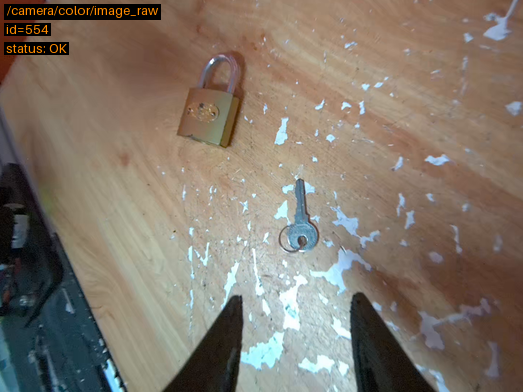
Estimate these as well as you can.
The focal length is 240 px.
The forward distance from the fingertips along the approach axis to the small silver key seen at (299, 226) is seven centimetres.
